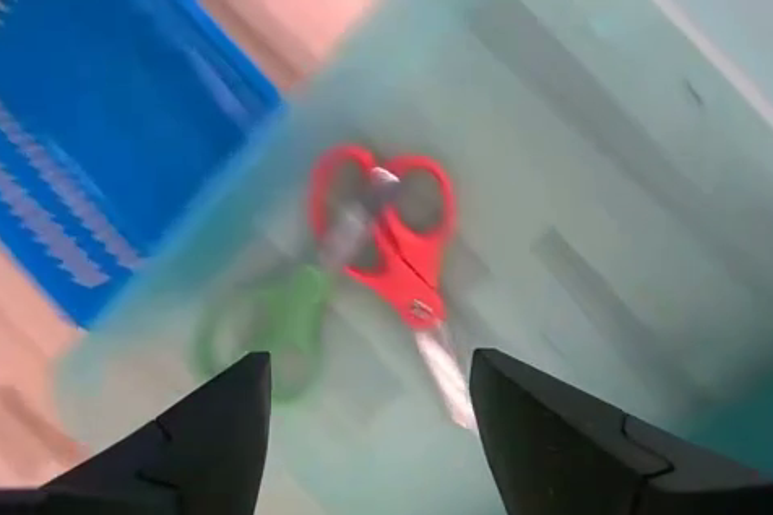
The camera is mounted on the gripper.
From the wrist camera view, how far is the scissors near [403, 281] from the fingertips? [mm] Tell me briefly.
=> Measured at the fingertips, my distance to the scissors near [403, 281] is 111 mm.
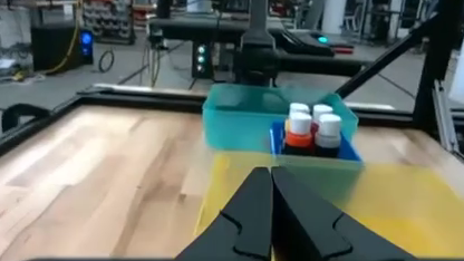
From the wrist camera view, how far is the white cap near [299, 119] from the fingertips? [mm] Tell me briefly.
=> Measured at the fingertips, my distance to the white cap near [299, 119] is 357 mm.
